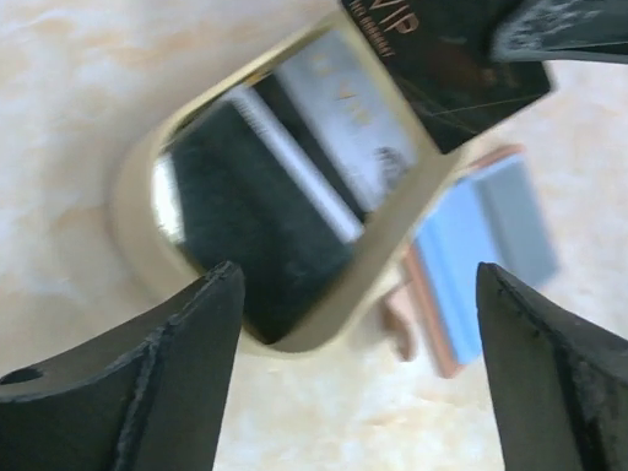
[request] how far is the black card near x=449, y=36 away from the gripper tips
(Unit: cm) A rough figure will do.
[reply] about 10 cm
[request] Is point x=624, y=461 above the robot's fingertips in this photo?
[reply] no
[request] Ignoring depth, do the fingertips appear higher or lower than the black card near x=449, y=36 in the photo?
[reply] lower
